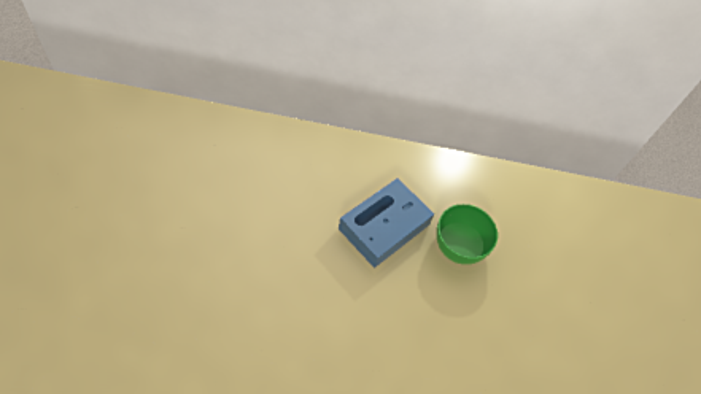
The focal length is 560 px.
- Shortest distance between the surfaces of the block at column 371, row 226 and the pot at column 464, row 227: 1 cm
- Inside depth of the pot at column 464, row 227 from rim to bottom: 5 cm
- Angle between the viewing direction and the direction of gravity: 32 degrees
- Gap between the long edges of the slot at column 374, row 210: 2 cm
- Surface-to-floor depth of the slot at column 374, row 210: 3 cm
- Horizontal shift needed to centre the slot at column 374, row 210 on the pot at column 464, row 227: 16 cm
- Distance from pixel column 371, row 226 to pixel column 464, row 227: 18 cm
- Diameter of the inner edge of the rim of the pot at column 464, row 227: 10 cm
